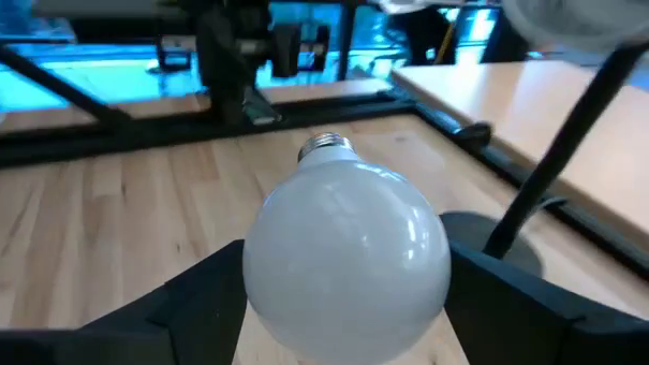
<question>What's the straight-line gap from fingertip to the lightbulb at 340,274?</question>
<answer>2.9 cm</answer>
